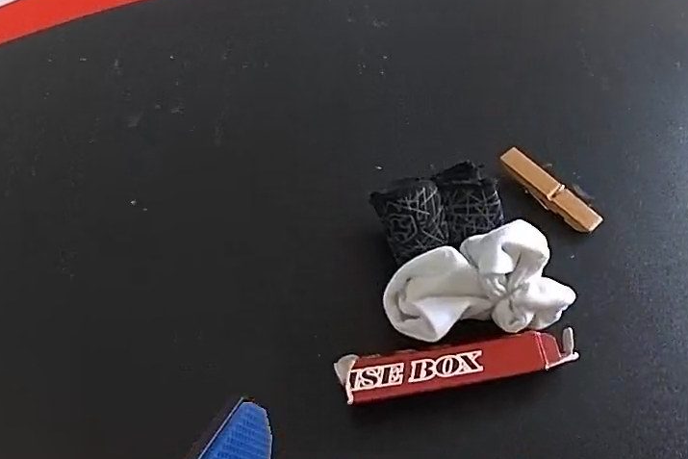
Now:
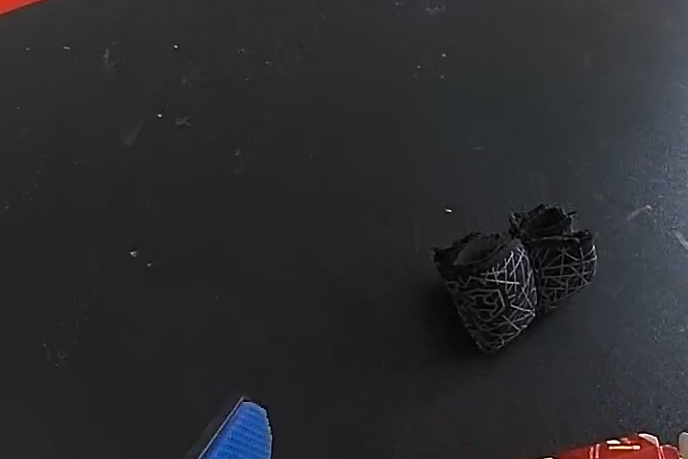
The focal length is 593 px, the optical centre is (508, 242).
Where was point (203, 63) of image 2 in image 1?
[193, 69]
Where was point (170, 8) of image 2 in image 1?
[168, 28]
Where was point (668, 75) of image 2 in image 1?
[580, 67]
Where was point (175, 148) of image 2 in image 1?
[169, 129]
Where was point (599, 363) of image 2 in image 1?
hidden
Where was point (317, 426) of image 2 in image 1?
[263, 319]
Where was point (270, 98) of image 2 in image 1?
[245, 92]
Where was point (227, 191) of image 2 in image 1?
[208, 158]
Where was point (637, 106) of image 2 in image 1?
[548, 90]
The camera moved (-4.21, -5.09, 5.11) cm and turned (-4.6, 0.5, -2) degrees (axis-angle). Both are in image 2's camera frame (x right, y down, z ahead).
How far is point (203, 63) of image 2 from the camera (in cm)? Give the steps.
Same point in image 1: (193, 69)
Lens distortion: too large to triangulate
Depth by eye ~ 25.5 cm
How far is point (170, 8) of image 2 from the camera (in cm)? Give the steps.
Same point in image 1: (168, 28)
Lens distortion: too large to triangulate
Depth by eye ~ 27.2 cm
